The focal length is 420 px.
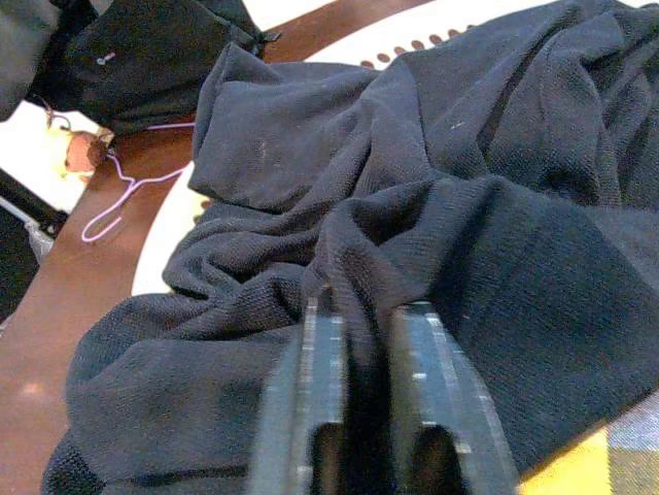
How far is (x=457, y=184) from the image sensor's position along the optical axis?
0.11 meters

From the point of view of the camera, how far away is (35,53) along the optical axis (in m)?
0.42

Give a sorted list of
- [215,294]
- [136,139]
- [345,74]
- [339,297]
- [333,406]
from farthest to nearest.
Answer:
[136,139] > [345,74] > [215,294] > [339,297] > [333,406]

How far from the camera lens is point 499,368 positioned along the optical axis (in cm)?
9.1

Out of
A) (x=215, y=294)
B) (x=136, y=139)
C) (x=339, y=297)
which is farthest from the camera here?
(x=136, y=139)

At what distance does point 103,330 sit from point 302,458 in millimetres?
121

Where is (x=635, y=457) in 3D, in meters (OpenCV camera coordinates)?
(0.063, 0.043, 0.085)

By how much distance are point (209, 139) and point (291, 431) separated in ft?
0.65

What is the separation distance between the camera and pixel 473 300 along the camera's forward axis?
0.10 metres

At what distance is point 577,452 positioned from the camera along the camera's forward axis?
0.09 metres

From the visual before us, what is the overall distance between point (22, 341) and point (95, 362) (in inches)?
13.71

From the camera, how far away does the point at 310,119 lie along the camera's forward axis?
21.5 centimetres

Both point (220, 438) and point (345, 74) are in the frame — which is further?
point (345, 74)

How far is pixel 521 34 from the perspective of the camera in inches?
6.90

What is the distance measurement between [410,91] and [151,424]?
156 millimetres

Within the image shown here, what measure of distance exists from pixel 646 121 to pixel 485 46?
7.0 cm

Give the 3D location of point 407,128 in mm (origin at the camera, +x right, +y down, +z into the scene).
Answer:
(28, -43, 153)

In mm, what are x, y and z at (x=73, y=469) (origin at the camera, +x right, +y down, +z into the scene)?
(-70, 61, 113)

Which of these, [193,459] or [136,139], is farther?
[136,139]

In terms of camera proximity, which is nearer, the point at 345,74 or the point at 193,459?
the point at 193,459

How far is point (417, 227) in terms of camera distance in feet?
0.33

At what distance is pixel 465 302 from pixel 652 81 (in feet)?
0.43

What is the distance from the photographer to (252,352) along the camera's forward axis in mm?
111
